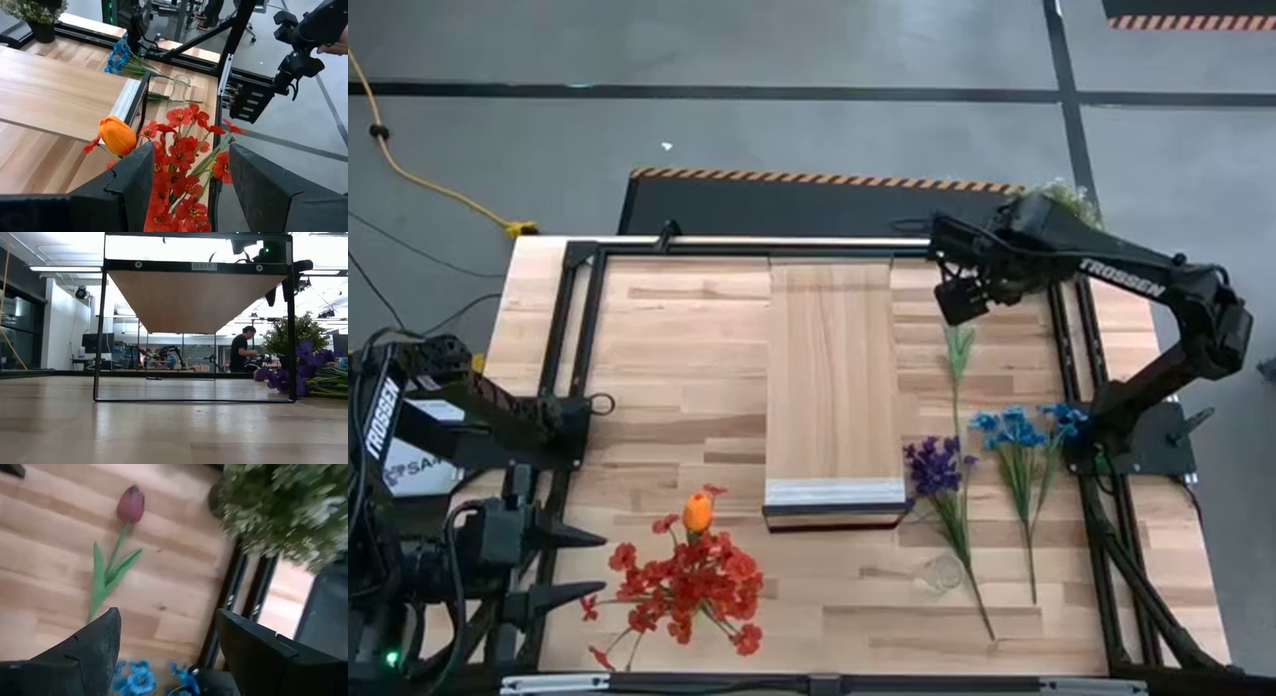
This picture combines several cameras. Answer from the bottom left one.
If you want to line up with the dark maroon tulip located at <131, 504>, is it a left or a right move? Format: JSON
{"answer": "left"}
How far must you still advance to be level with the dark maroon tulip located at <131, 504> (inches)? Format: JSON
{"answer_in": 7.6}
